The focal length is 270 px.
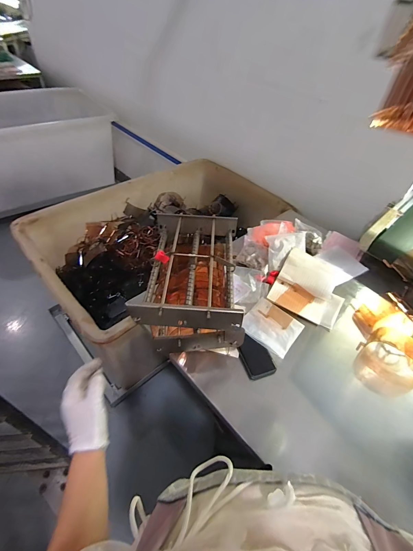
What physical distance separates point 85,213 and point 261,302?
1015 mm

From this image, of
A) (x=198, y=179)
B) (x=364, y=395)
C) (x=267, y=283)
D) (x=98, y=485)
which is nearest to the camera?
(x=98, y=485)

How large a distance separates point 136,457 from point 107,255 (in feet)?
2.981

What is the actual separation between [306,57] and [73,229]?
63.78 inches

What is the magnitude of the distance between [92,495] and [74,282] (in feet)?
3.541

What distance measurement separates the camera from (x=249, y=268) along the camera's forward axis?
0.943 m

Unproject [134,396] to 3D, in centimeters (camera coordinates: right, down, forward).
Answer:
(-36.8, 62.4, 141.1)

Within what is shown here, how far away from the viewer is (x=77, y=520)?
0.373 m

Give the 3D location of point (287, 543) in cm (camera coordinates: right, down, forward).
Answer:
(6.9, 22.7, 23.3)

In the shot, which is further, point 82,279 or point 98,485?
point 82,279

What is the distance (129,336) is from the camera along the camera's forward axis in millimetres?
1036

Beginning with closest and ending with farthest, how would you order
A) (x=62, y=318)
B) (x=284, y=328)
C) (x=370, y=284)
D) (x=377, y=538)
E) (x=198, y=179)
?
(x=377, y=538)
(x=284, y=328)
(x=370, y=284)
(x=62, y=318)
(x=198, y=179)

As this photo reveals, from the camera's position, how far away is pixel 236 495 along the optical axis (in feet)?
0.912

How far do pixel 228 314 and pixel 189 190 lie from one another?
139.1cm

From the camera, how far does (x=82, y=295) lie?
4.323 ft

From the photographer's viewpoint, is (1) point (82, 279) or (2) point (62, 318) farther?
(2) point (62, 318)

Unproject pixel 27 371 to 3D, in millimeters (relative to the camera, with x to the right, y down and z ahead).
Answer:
(-1072, 576, 1646)

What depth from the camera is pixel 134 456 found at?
1.174 meters

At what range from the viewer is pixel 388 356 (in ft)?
2.780

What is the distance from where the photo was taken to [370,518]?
24.8cm

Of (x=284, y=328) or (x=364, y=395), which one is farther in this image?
(x=364, y=395)

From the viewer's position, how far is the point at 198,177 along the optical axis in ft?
5.694

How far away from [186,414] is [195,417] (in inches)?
2.01
